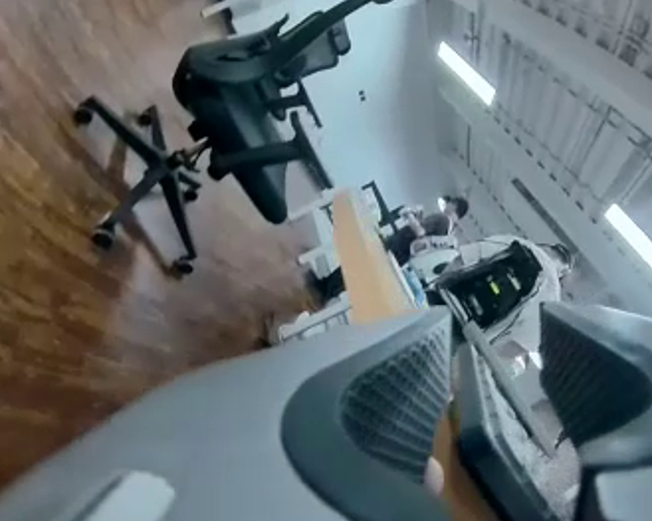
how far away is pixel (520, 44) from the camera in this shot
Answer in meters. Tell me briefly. 2.17 m, roughly.
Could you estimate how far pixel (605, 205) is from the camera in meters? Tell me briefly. Roughly 2.22 m.
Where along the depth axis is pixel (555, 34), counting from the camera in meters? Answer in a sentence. That's 1.49 m.
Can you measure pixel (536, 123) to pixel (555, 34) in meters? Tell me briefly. Roughly 1.36 m.
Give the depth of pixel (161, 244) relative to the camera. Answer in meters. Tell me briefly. 1.23 m from the camera.
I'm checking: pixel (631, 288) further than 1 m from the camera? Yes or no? yes
